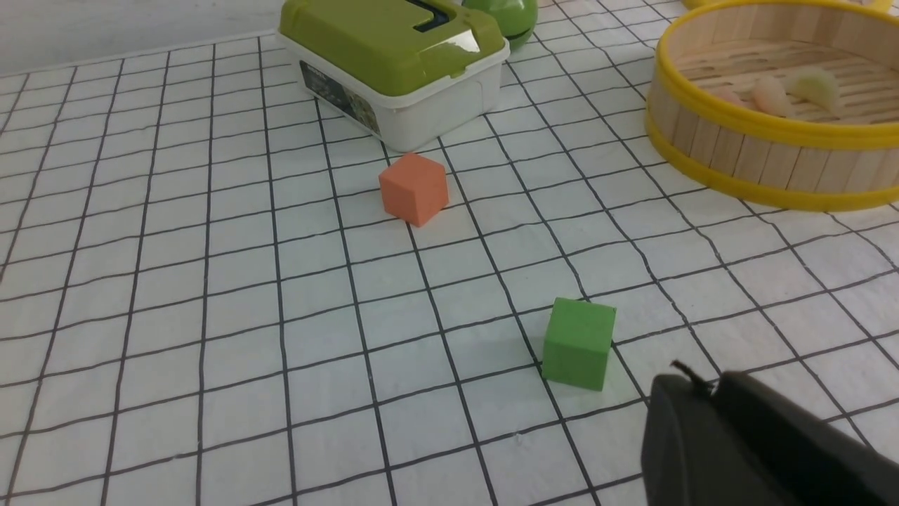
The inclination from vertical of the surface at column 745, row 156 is 0°.
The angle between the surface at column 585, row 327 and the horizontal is 1°.
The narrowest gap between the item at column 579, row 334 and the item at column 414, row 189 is 0.138 metres.
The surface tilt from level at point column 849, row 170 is 88°.
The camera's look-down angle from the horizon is 43°.
